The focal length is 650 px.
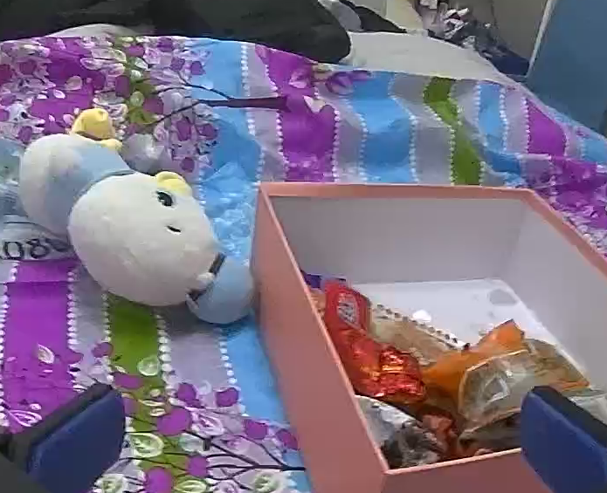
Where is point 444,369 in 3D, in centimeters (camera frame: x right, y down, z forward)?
(11.1, 9.8, 50.4)

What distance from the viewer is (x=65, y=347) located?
1.758 ft

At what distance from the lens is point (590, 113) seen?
1.833 metres

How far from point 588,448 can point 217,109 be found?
0.782 meters

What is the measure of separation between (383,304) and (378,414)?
235 mm

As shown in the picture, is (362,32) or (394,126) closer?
(394,126)

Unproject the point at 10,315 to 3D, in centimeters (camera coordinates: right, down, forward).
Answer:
(-26.9, 6.3, 55.3)

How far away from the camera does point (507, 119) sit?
1.005 m

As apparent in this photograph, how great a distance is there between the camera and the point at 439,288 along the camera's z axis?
0.714 meters

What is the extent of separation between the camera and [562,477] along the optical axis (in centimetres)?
11.3

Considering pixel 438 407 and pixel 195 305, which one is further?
pixel 195 305

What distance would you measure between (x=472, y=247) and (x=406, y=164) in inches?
9.74

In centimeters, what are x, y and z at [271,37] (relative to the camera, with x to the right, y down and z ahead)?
(-5.2, -33.1, 99.5)

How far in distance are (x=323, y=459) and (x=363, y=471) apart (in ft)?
0.244

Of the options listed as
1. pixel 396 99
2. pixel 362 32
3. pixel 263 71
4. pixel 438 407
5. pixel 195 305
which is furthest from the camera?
pixel 362 32

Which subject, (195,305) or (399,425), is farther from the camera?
(195,305)

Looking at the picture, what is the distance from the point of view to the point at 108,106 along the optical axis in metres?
0.767

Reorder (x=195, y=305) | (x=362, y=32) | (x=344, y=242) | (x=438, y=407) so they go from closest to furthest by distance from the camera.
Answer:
(x=438, y=407)
(x=195, y=305)
(x=344, y=242)
(x=362, y=32)

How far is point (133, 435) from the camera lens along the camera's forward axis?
466mm

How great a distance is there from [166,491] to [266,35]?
766mm

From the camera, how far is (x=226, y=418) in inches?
19.66

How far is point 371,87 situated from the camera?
937 millimetres

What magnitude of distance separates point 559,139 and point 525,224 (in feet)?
1.311
